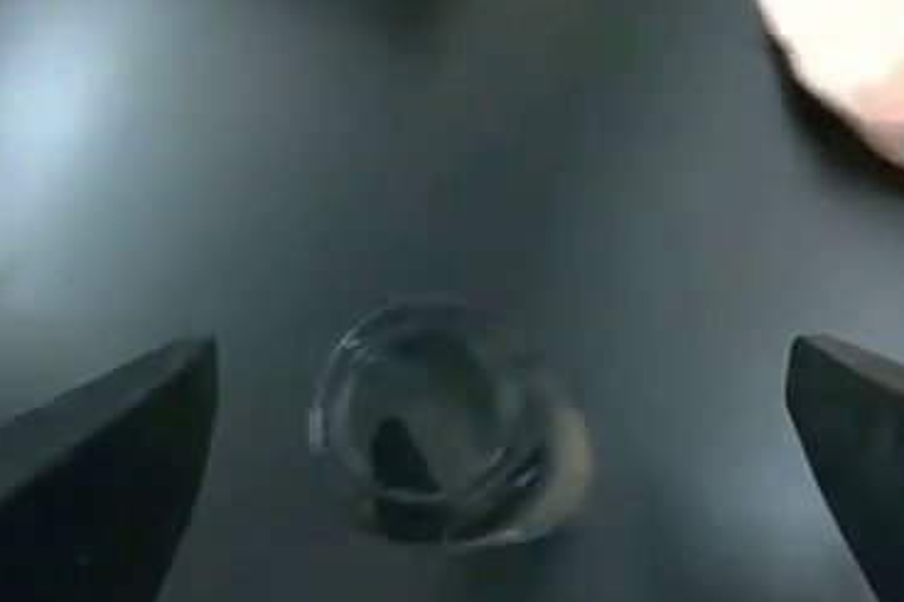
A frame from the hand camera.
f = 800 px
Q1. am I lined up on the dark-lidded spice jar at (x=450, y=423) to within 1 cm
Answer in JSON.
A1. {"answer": false}

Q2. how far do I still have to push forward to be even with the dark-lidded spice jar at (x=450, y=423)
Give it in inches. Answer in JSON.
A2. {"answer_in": 0.9}

